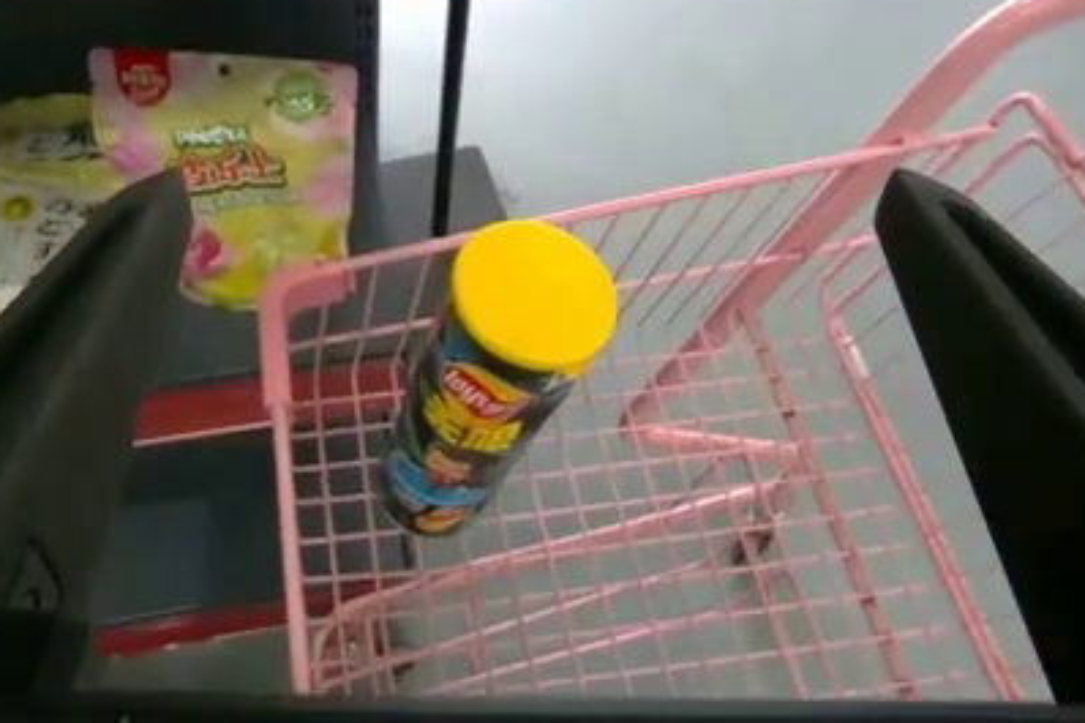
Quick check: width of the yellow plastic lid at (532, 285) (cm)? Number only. 6.6
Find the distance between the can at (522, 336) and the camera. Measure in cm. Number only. 33.7
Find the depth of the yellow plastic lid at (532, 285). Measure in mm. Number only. 347
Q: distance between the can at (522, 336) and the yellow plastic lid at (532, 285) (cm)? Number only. 2.2
